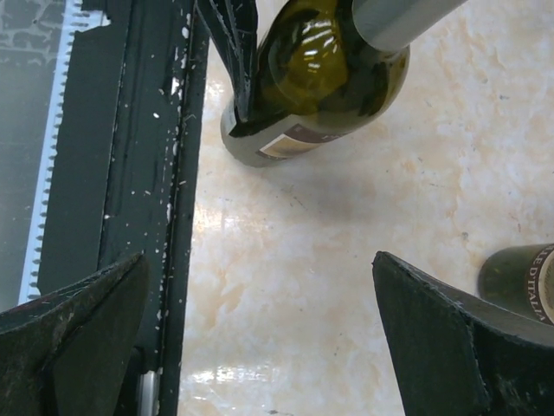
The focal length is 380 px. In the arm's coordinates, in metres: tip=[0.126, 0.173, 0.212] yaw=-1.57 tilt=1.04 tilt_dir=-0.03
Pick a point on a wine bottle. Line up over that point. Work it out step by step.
Wine bottle: at (333, 51)
Spot straight below the gripper: (252, 270)
Gap right in the image ≈ 0.030 m
Gap up in the image ≈ 0.089 m
Image right, in the arm's axes = (cos(yaw), sin(yaw)) = (cos(-1.57), sin(-1.57)) = (0.001, -1.000)
Image up, in the arm's axes = (-sin(yaw), cos(yaw)) = (1.000, 0.001)
Move = gap right × image right + gap up × image up = 0.030 × (0.001, -1.000) + 0.089 × (1.000, 0.001) = (0.089, -0.030) m
Target = tip + move = (0.126, 0.173) + (0.089, -0.030) = (0.215, 0.143) m
Length of the move = √(0.089² + (-0.030)²) = 0.094 m
Already lined up (within 0.02 m)? 0.094 ≥ 0.02, so no
